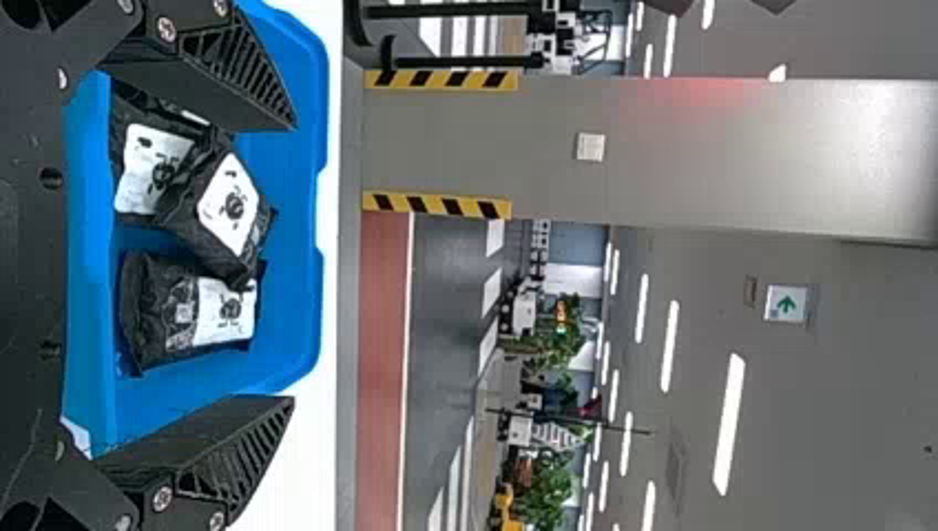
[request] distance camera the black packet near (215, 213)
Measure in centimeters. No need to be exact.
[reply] 34
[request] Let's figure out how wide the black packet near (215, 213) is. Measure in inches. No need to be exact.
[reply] 3
